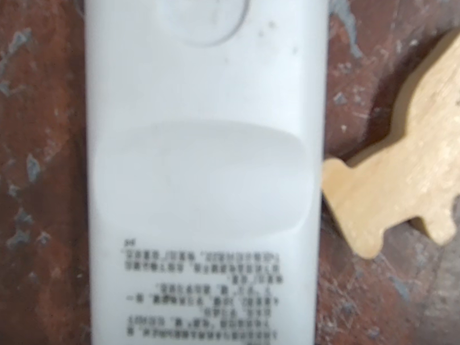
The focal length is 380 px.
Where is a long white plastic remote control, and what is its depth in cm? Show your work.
Pixel: (204, 65)
Endpoints: (88, 152), (322, 152)
Size in pixels = 322 - 88 = 234 px
Actual size ~ 4.5 cm
Depth = focal length * actual size / size in pixels = 380 * 4.5 / 234 = 7.3 cm
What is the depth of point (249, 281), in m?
0.075
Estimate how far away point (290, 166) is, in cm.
7.2
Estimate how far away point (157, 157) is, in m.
0.073
